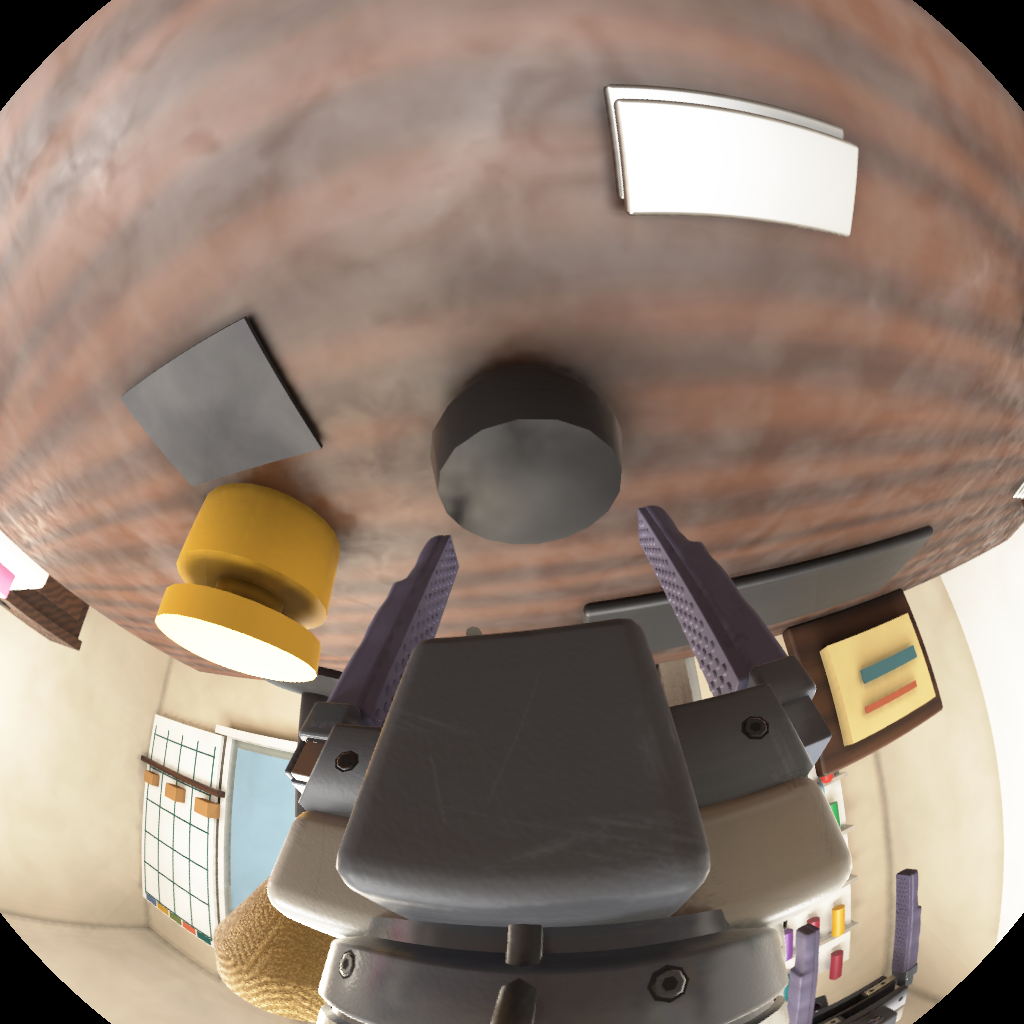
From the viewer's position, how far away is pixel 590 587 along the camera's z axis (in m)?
0.286

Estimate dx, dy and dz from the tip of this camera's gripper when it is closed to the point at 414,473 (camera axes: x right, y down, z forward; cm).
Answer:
(-6.2, -3.0, 1.8)

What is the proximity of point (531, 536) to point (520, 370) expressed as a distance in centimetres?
6.8

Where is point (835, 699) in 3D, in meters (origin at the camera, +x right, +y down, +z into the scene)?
(0.421, 0.244, 0.345)

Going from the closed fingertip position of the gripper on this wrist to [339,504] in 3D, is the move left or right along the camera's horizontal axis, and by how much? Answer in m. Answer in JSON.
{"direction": "left", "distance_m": 0.109}

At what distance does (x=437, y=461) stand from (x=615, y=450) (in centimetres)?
6.4

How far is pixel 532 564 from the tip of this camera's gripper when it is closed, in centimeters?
9.1

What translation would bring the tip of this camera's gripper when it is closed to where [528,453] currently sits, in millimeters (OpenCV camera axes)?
(-9, -31, -41)

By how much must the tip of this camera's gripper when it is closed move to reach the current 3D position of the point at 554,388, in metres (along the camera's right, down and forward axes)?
(0.000, -0.053, -0.041)

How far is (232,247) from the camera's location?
0.090 m

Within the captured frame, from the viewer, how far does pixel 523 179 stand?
0.289 feet

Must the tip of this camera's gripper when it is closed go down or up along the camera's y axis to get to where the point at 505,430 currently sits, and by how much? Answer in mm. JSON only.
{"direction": "up", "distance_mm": 37}

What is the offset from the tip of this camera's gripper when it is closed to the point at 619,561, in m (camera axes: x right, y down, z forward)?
(0.058, 0.022, 0.091)

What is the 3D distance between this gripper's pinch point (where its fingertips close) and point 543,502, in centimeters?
2.8

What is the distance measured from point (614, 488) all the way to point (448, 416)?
2.66 inches

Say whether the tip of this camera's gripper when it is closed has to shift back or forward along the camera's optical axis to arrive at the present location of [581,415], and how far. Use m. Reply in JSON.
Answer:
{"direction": "back", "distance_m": 0.042}

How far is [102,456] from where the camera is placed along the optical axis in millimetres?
151

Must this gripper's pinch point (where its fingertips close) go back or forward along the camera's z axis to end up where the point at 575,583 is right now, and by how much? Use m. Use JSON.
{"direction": "forward", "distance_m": 0.112}

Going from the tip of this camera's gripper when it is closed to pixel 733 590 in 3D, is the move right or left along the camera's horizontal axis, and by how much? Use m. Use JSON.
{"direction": "right", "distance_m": 0.046}

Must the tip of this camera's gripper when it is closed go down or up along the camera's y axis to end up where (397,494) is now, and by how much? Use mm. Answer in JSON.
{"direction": "up", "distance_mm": 21}
